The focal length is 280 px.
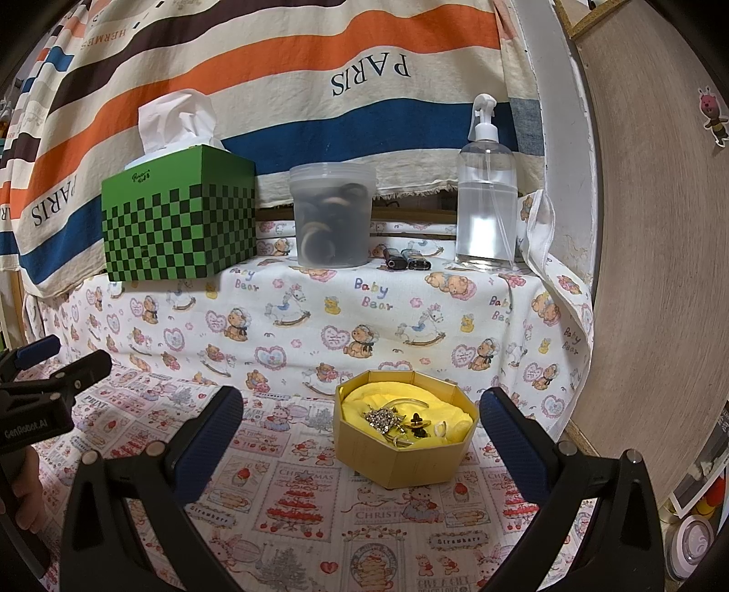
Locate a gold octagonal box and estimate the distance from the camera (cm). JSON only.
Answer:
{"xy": [401, 464], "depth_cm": 16.2}

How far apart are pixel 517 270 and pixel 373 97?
25.5 centimetres

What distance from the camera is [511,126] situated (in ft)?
0.742

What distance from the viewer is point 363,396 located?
24.4 cm

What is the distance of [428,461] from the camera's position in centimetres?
16.6

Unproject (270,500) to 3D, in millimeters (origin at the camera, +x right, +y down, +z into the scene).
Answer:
(-66, 141, 159)

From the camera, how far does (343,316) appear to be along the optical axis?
263 millimetres

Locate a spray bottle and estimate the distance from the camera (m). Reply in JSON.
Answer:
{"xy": [485, 195], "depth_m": 0.263}

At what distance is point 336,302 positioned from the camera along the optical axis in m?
0.258

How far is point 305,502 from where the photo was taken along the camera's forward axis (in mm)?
161

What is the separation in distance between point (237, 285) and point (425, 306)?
185mm

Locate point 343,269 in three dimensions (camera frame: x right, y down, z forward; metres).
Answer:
(-0.017, -0.036, 0.263)

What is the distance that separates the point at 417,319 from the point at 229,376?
0.727 ft

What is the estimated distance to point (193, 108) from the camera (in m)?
0.236

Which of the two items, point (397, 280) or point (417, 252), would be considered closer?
point (397, 280)

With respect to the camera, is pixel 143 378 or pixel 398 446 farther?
pixel 143 378

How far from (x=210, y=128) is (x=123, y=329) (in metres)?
0.292

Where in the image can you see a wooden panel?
(656, 273)

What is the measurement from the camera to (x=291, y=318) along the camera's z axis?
269 millimetres
